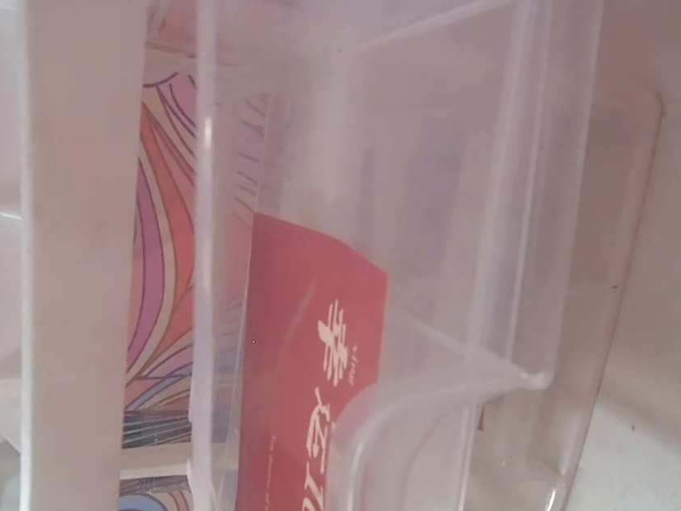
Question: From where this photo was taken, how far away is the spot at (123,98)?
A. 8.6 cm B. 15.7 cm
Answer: B. 15.7 cm

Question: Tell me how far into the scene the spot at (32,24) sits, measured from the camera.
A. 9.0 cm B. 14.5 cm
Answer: B. 14.5 cm

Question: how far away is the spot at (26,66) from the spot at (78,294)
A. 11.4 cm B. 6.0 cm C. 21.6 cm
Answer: B. 6.0 cm

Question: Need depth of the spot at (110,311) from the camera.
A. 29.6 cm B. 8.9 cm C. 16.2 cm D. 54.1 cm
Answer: C. 16.2 cm

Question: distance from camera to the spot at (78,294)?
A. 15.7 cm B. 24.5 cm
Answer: A. 15.7 cm

